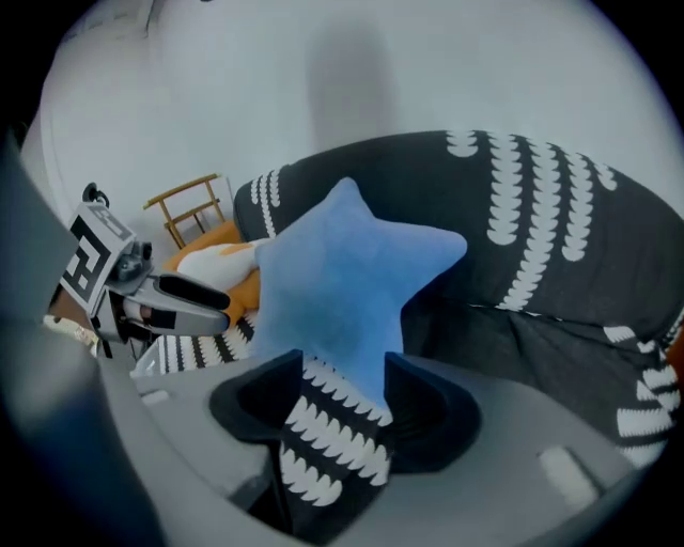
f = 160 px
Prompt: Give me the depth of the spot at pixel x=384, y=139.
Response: Around 237 mm

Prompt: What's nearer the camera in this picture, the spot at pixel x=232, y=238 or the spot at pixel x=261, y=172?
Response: The spot at pixel x=261, y=172

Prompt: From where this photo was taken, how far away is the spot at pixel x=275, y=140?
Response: Around 380 mm

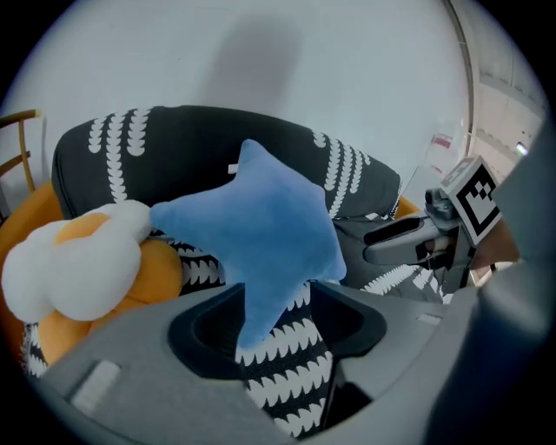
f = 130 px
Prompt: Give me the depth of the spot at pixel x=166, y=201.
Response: Around 247 mm

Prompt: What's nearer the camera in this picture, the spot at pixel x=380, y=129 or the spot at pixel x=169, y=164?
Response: The spot at pixel x=169, y=164

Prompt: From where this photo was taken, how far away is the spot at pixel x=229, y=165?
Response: Around 268 mm

